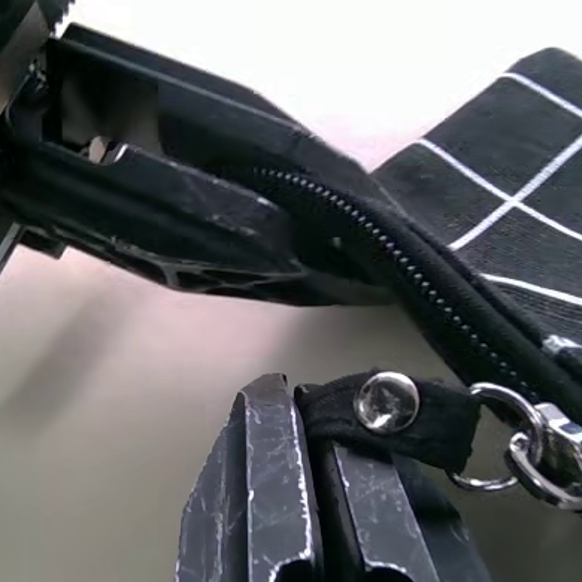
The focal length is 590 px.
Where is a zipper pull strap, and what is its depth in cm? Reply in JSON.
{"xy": [397, 411], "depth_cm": 7.2}
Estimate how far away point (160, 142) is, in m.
0.11
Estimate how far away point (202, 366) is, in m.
0.14
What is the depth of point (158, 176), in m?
0.10
